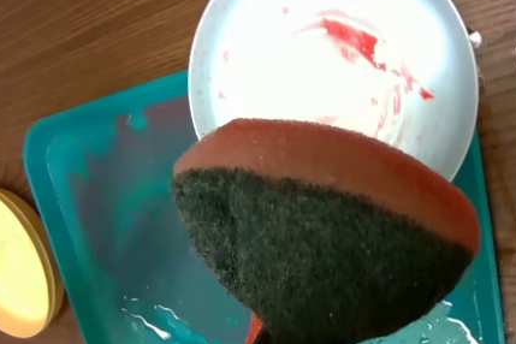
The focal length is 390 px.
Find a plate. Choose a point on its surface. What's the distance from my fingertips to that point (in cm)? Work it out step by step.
Where the fingertips would meet: pixel (296, 339), depth ≈ 9.5 cm
Plate: pixel (339, 53), depth ≈ 24.5 cm
Ahead = object depth - fingertip depth = 24.5 - 9.5 = 15.0 cm
Right of the fingertips ≈ 2.7 cm
Down from the fingertips ≈ -12.4 cm
Distance = sqrt(ahead^2 + right^2 + down^2) = sqrt(15.0^2 + 2.7^2 + (-12.4)^2) = 19.6 cm
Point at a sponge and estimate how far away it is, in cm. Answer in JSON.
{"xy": [333, 229], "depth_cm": 6.8}
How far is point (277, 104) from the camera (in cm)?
27.3
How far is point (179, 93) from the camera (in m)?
0.31
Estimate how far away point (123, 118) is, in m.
0.35
